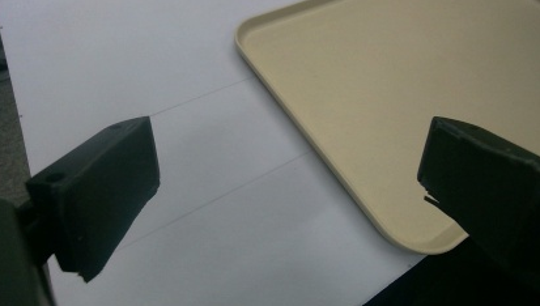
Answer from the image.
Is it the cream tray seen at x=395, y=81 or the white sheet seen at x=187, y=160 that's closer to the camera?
the white sheet
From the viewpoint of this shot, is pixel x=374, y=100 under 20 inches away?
yes
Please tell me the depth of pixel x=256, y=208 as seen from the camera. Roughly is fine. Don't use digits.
eight inches
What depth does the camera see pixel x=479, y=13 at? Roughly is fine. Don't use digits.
thirteen inches
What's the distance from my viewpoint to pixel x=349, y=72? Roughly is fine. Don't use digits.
eleven inches
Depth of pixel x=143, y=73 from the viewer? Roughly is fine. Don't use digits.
ten inches
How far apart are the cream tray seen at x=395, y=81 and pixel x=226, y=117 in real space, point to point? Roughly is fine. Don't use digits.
six inches
